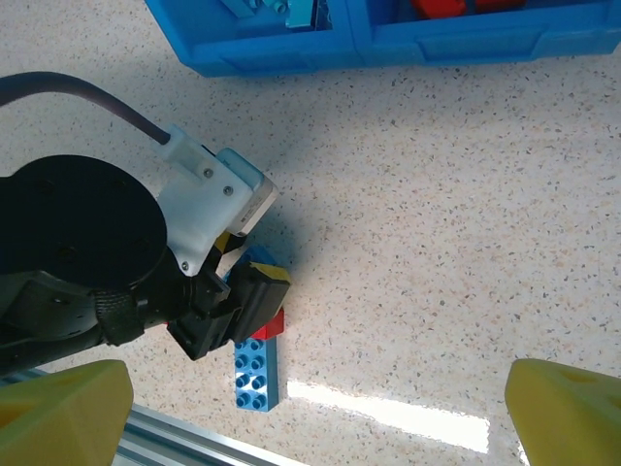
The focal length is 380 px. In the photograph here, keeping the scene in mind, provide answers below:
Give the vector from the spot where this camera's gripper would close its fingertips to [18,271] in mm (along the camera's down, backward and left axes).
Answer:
(-24, -25, 94)

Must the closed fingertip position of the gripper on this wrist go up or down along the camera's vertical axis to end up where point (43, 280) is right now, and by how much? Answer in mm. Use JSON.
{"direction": "up", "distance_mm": 20}

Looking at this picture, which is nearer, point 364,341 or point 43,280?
point 43,280

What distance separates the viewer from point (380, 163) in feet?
0.994

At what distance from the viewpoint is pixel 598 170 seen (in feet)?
0.808

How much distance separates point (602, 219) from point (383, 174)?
0.149m

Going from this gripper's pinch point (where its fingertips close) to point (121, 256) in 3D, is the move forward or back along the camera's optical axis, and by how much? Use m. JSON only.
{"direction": "forward", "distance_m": 0.052}

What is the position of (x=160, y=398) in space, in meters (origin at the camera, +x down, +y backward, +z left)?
(0.164, -0.383, 0.154)

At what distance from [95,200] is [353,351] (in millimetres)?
226

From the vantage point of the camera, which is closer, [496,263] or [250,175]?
[250,175]

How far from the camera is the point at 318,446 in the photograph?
316mm

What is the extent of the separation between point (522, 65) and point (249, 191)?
21.5cm

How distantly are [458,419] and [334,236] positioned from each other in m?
0.166

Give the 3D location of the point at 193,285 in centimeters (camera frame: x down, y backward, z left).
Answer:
(3.1, -23.7, 7.4)

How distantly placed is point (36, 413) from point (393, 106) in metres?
0.293

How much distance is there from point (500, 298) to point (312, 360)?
15.5 centimetres

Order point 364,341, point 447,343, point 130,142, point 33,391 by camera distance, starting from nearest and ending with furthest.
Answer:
point 33,391 → point 447,343 → point 364,341 → point 130,142

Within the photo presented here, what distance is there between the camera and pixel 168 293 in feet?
0.721

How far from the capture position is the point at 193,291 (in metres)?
0.238

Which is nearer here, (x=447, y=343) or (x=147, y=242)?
(x=147, y=242)

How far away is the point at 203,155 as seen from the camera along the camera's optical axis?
19.6 cm

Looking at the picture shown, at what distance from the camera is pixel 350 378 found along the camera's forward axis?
307 millimetres

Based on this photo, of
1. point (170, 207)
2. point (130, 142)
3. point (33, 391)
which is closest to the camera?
point (33, 391)

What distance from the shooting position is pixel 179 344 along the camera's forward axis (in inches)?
10.15

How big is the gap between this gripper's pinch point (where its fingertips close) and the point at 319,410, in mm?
250

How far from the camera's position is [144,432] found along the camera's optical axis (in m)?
0.397

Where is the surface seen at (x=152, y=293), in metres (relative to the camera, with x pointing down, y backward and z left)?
(0.031, -0.208, 0.088)
